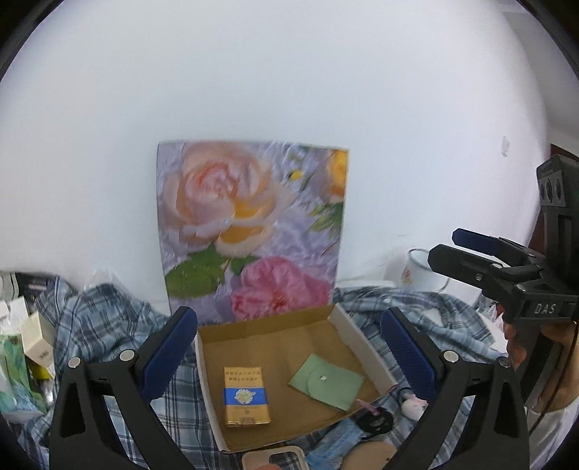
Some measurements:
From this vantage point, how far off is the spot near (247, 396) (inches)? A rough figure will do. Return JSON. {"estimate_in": 9}
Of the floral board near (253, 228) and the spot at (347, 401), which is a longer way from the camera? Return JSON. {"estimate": "floral board near (253, 228)"}
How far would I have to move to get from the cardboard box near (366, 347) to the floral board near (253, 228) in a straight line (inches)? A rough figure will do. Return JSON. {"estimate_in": 10}
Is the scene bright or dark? Bright
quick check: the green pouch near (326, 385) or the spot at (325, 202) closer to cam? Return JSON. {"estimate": "green pouch near (326, 385)"}
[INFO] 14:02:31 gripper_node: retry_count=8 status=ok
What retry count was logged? The logged retry count was 8.
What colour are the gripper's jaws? Black
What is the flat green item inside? The open cardboard box
